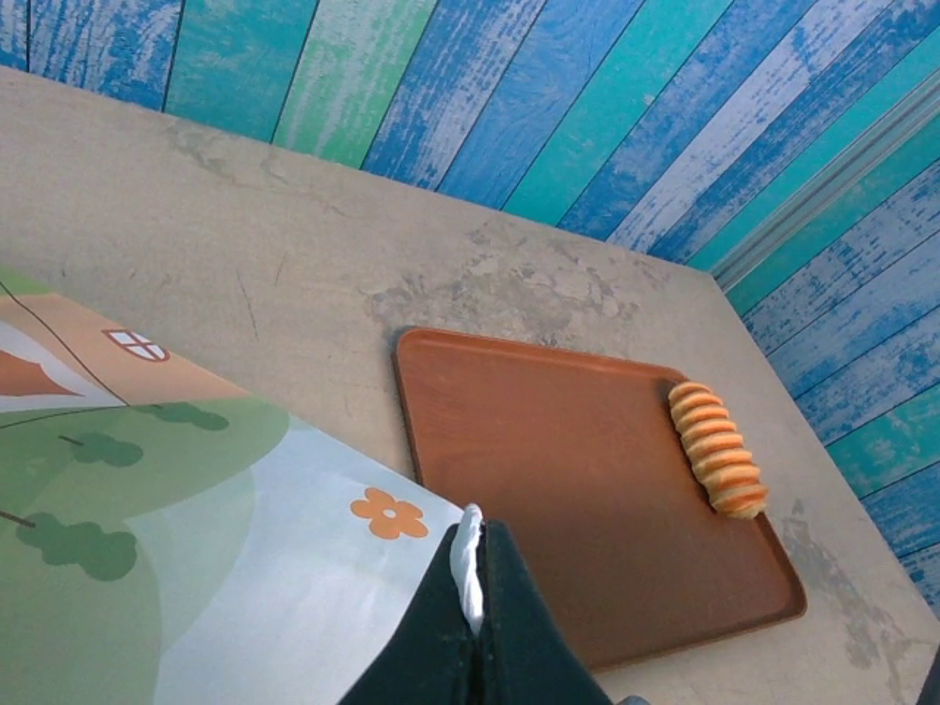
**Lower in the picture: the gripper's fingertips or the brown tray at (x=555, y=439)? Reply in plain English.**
The gripper's fingertips are lower in the picture.

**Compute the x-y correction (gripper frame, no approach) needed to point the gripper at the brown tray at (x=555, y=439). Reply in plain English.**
It's 7 centimetres to the right and 21 centimetres down in the gripper's frame.

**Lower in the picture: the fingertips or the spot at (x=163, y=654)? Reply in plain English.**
In the picture, the spot at (x=163, y=654) appears lower than the fingertips.

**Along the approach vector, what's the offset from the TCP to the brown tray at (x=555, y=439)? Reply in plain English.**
About 33 centimetres.

